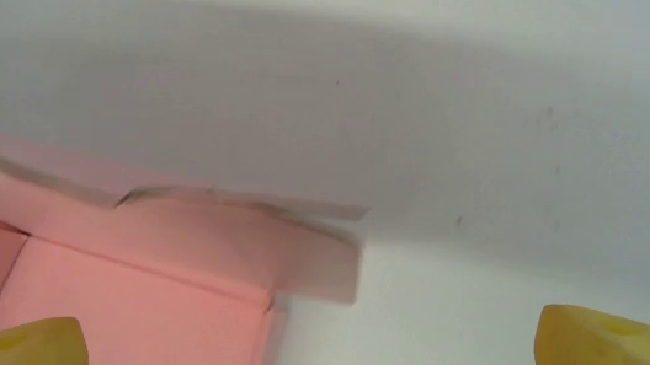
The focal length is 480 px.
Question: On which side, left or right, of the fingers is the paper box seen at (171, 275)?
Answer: left

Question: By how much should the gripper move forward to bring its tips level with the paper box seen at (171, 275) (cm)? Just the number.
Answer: 11.5

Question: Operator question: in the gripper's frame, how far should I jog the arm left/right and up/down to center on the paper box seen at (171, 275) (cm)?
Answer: 6.4 left, 8.7 down

